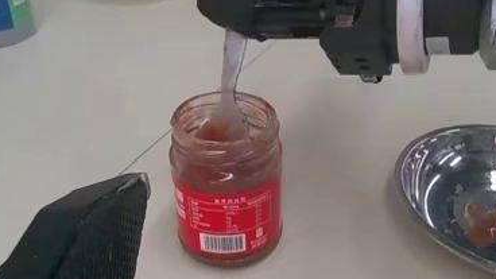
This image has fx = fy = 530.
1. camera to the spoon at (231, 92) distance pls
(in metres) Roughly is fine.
0.27 m.
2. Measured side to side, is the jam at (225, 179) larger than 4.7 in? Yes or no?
No.
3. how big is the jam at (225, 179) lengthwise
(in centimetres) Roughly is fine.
I'd guess 9 cm.
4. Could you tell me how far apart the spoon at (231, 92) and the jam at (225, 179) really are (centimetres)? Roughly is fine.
Straight line: 5 cm.
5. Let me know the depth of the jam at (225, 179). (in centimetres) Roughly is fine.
I'd say 25 cm.
